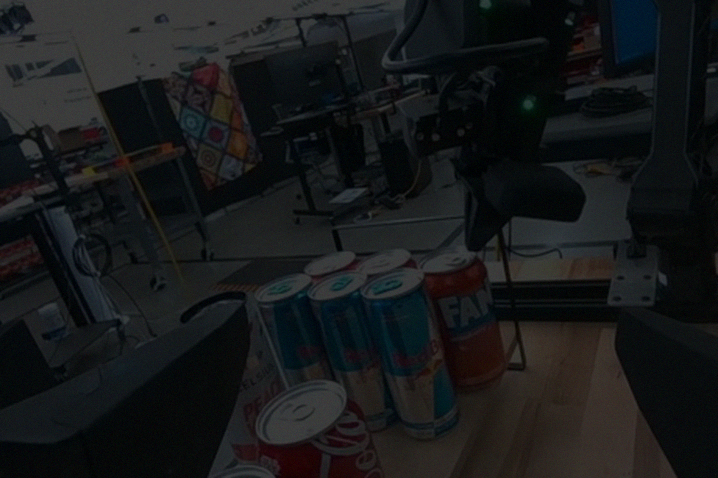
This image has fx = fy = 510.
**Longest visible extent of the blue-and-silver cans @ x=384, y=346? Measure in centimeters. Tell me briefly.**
It measures roughly 14.0 cm.

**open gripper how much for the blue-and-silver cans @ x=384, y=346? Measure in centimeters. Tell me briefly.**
Somewhere near 5.0 cm.

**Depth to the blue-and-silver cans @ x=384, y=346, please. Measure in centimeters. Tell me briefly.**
Estimated at 40.0 cm.

